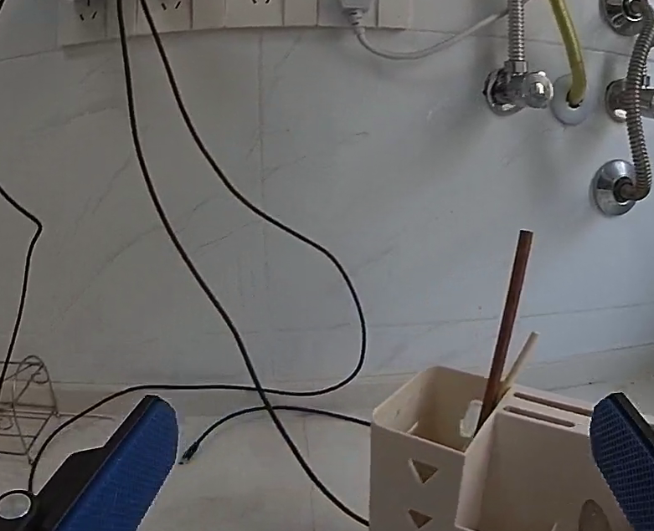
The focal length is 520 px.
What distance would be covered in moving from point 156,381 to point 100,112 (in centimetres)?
29.3

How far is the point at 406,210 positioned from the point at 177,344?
0.279 metres

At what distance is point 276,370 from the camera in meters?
0.550

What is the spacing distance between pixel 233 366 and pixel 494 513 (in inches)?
13.47

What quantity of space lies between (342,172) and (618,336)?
402 mm

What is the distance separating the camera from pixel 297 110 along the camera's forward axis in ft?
1.535

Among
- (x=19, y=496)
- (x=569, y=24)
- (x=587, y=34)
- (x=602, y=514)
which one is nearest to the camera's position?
(x=19, y=496)

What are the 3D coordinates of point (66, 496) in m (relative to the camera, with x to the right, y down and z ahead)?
(-0.046, 0.040, 0.075)

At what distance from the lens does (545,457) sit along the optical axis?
0.244 meters

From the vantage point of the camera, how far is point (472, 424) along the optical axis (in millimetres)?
304

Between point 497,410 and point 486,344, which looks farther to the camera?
point 486,344

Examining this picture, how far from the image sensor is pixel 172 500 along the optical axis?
1.371 feet

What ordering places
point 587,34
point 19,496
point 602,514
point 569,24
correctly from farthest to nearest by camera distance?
point 587,34, point 569,24, point 602,514, point 19,496

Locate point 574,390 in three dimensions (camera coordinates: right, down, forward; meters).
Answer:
(0.296, 0.154, 0.559)

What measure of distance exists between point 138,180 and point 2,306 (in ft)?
0.763

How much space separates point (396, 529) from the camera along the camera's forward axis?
0.265 m

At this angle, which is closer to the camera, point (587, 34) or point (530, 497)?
point (530, 497)

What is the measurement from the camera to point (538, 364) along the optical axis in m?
0.568

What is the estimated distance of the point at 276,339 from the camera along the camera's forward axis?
53.8 centimetres

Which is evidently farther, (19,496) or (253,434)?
(253,434)

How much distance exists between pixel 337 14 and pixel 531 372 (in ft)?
1.471

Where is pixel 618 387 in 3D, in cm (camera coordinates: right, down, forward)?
(36.0, 15.6, 55.7)

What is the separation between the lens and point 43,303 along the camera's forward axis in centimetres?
51.1
